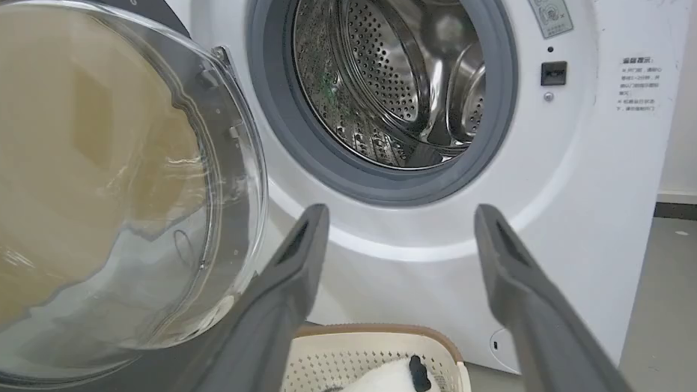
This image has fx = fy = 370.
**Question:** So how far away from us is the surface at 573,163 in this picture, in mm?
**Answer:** Estimated at 336 mm.

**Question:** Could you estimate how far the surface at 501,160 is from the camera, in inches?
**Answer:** Roughly 15.2 in from the viewpoint.

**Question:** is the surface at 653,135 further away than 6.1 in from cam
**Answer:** Yes.

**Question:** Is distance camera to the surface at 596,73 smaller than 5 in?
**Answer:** No.

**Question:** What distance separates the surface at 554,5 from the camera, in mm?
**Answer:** Somewhere near 291 mm.

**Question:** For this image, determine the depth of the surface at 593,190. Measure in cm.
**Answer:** That's 33.5 cm.

